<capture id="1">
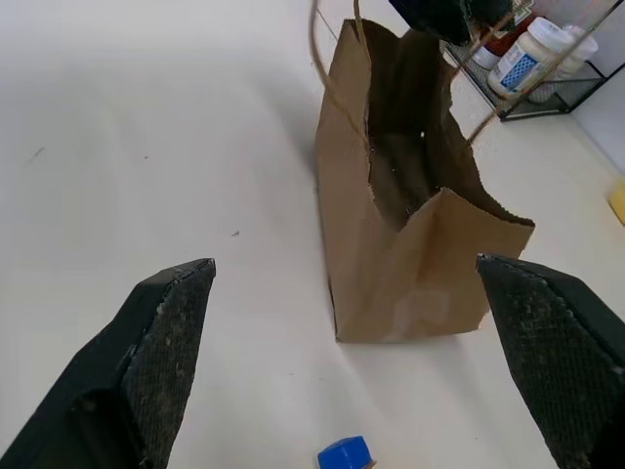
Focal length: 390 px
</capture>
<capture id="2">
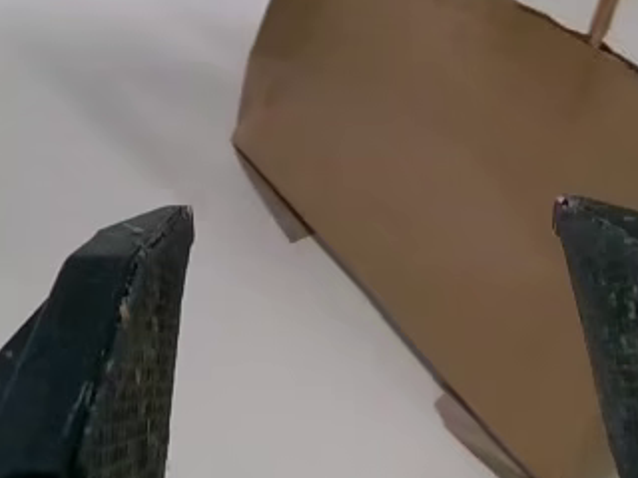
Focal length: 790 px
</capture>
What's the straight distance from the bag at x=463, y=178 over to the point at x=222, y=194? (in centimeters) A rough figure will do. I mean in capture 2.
Around 12 centimeters, point to point.

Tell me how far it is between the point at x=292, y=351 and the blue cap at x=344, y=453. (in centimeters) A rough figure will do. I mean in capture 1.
They're about 7 centimeters apart.

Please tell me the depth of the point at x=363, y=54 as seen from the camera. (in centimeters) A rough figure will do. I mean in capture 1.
Maybe 25 centimeters.

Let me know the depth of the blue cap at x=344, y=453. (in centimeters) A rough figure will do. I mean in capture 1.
The depth is 22 centimeters.

